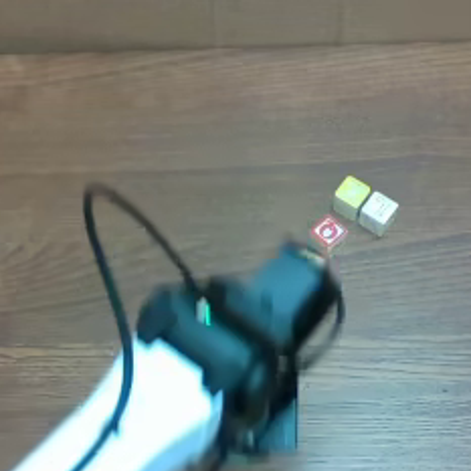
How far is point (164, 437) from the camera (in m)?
0.489
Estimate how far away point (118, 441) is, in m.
0.479
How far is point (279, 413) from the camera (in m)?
0.702
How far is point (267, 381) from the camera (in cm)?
54.4
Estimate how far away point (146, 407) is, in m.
0.494
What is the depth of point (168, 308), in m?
0.534
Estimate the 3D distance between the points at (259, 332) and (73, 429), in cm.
12.6
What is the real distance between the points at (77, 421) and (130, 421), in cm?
2.7
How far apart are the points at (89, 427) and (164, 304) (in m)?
0.093
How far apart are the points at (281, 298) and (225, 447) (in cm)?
15.2
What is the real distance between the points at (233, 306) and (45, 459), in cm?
18.0
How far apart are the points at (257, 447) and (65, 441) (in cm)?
24.3
